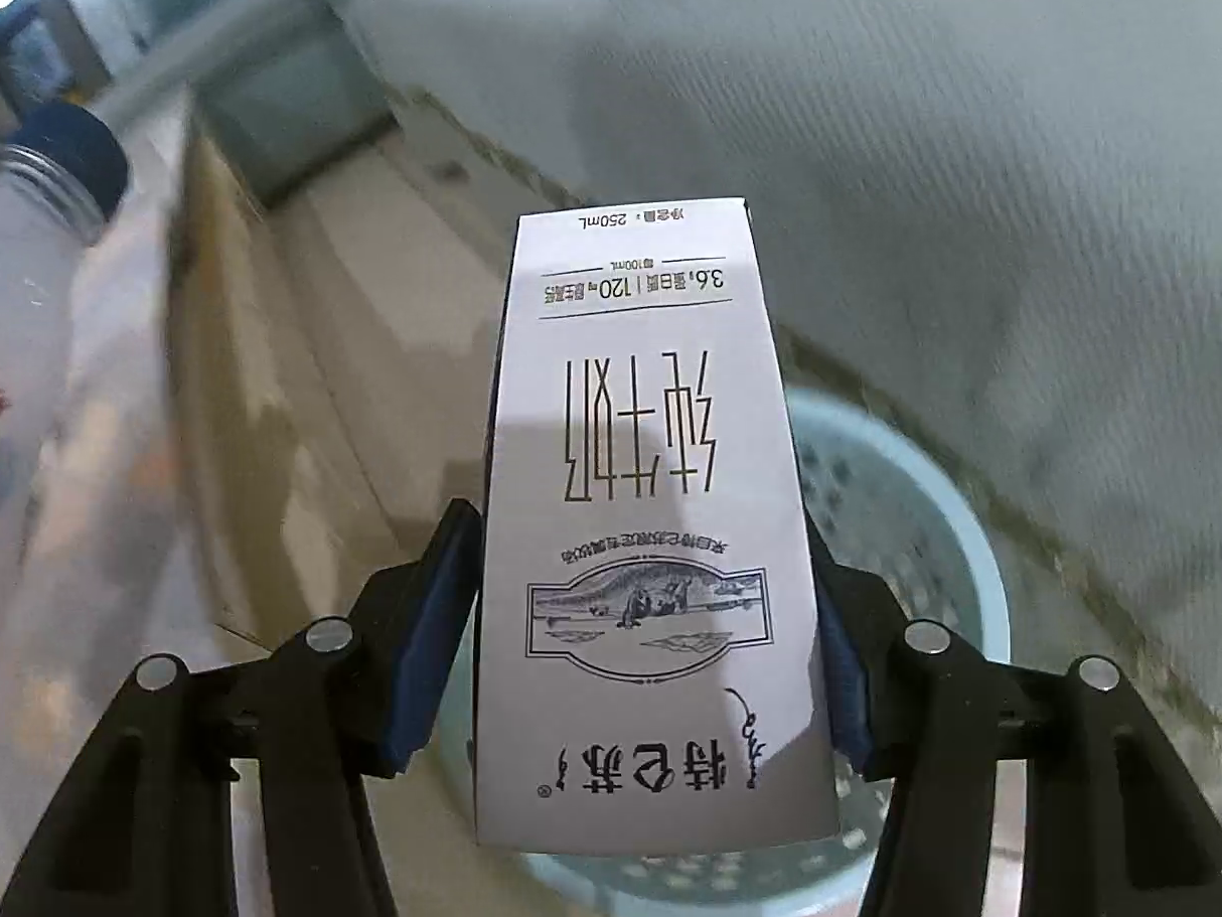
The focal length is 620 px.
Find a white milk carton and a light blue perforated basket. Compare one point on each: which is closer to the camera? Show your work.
White milk carton: at (644, 518), depth ~ 9.8 cm
Light blue perforated basket: at (926, 508), depth ~ 28.6 cm
Comparison: 9.8 < 28.6
Closer: white milk carton
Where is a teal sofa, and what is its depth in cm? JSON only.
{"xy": [936, 116], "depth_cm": 20.8}
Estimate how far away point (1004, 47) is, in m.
0.203
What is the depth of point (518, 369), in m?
0.118
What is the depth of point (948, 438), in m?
0.318
